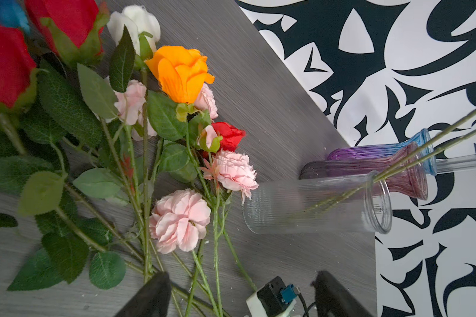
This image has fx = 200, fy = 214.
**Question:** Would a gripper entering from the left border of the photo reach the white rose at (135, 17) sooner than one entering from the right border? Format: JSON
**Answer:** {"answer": "yes"}

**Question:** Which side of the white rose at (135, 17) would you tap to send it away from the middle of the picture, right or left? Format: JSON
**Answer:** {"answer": "right"}

